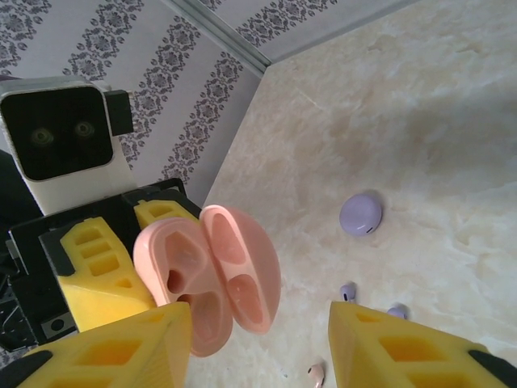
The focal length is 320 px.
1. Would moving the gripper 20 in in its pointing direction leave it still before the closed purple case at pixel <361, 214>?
Nope.
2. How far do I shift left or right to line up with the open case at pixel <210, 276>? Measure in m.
Left 0.018 m.
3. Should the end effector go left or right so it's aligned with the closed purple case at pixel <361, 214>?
Right.
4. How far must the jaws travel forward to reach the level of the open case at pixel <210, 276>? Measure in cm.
2.1 cm.
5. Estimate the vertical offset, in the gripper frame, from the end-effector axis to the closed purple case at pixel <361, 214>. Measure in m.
Down 0.095 m.
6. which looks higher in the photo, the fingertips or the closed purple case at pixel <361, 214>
The closed purple case at pixel <361, 214>.
